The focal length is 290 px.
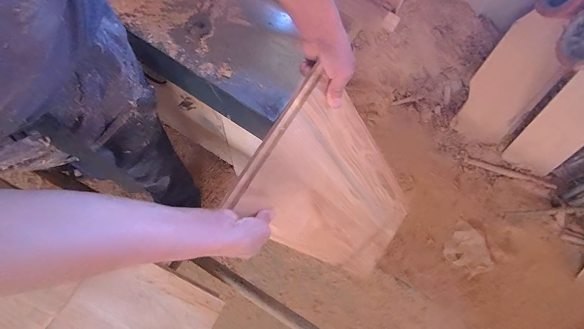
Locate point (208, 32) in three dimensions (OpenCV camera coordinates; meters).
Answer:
(-0.160, -0.253, 0.561)

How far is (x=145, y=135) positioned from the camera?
588mm

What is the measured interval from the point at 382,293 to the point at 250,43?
3.421 ft

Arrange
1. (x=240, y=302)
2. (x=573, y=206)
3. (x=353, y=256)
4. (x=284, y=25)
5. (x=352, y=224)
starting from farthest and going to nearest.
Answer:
(x=573, y=206)
(x=240, y=302)
(x=353, y=256)
(x=352, y=224)
(x=284, y=25)

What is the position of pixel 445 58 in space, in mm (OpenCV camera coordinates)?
(759, -527, 1453)

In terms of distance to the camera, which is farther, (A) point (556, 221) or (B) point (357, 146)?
(A) point (556, 221)

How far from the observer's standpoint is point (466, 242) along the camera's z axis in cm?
126.9

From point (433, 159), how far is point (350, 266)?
850 mm

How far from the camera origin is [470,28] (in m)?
1.403

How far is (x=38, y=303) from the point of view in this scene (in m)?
0.591

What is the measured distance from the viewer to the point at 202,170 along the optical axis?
4.160 ft

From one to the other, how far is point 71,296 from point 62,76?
515mm

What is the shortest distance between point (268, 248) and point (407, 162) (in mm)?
748

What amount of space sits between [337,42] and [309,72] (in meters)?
0.061

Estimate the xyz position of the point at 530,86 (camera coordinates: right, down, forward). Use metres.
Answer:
(1.075, -0.353, 1.323)

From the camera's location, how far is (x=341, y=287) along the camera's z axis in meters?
1.171

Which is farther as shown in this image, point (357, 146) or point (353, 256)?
point (353, 256)

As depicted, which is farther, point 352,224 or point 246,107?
point 352,224

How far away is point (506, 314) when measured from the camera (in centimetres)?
114.4

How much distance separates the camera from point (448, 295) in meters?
1.168

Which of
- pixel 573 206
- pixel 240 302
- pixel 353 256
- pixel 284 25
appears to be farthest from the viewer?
pixel 573 206

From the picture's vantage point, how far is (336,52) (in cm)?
42.9

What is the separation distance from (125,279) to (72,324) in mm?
121
